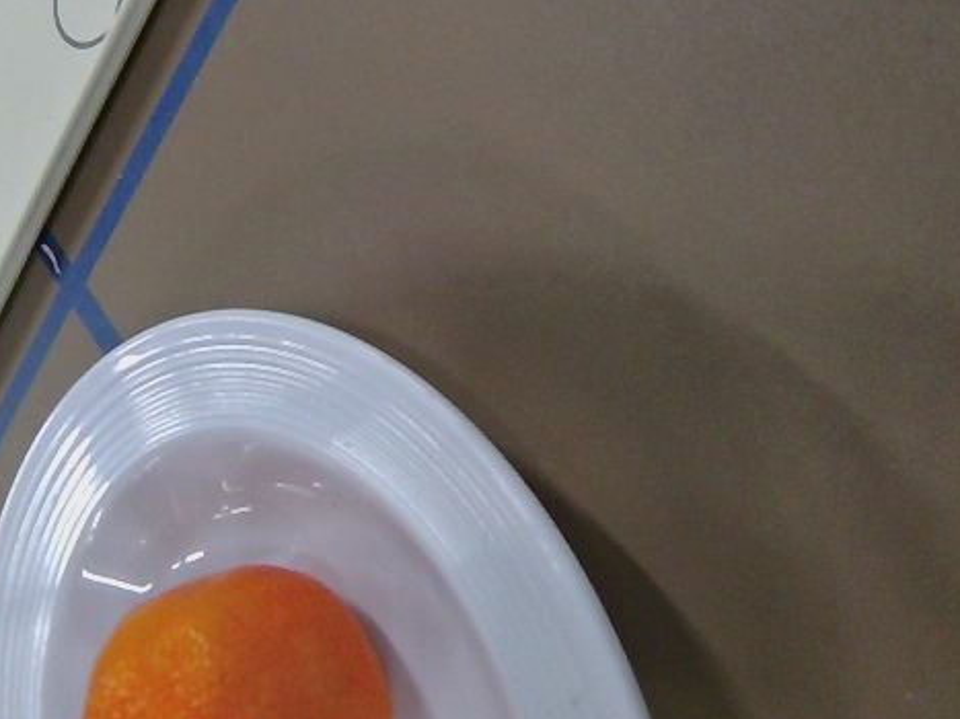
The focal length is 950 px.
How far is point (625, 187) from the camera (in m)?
0.208
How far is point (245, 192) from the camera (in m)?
0.280
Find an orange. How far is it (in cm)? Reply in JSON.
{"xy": [251, 650], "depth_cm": 19.8}
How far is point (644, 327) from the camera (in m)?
0.203
